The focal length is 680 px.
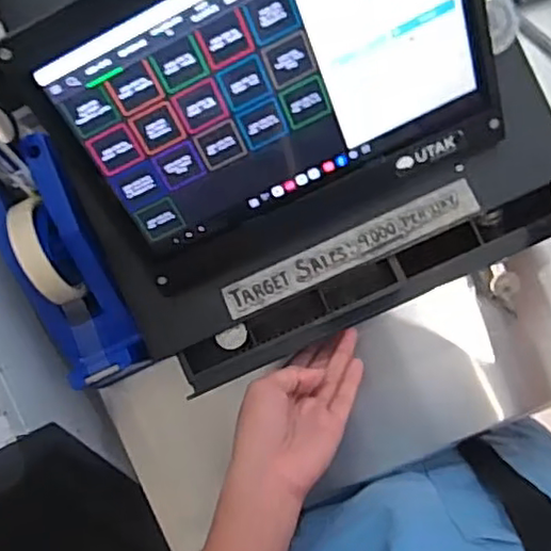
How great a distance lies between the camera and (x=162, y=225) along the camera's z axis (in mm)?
460

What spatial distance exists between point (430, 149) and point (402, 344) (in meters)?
0.75

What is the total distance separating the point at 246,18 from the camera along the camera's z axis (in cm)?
39.2

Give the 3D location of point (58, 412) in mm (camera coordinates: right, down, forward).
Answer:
(-185, 117, 557)

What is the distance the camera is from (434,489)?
555 millimetres

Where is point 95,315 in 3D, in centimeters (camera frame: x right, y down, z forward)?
(-14.6, 3.4, 53.7)

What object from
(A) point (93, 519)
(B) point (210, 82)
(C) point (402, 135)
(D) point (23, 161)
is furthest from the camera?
(A) point (93, 519)

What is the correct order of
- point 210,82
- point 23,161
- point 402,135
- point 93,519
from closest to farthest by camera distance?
1. point 210,82
2. point 402,135
3. point 23,161
4. point 93,519

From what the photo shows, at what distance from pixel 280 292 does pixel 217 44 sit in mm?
185

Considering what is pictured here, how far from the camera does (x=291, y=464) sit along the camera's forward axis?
1.430 ft

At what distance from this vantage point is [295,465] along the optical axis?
0.44 meters

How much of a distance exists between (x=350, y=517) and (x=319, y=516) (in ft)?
0.20

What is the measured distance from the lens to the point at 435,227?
498mm

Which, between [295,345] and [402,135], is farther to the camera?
[295,345]

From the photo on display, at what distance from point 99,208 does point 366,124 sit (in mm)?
257

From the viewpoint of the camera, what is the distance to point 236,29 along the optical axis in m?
0.40

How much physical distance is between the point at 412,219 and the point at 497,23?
5.45 inches

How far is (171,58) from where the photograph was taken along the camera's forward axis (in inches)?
15.55

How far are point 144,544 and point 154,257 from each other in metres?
0.42

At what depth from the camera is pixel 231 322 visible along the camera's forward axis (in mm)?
509

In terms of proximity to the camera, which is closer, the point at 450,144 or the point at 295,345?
the point at 450,144

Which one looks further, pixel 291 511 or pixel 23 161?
pixel 23 161

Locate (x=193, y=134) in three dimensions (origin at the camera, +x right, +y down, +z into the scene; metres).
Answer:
(-0.052, -0.086, 0.428)
